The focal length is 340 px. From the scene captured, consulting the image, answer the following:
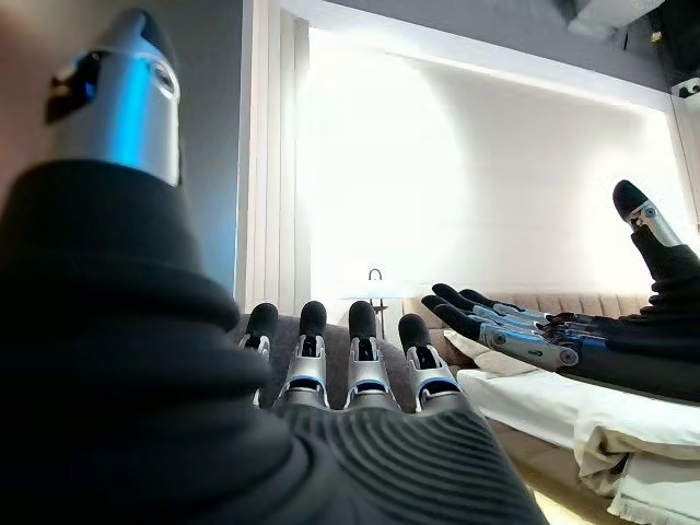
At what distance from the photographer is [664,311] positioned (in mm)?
191

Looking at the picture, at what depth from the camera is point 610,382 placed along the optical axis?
184mm

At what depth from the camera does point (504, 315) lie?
0.749 feet

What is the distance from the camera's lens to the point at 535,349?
0.191m

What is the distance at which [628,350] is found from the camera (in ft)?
0.592

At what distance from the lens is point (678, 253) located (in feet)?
0.632

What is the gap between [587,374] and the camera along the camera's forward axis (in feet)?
0.615
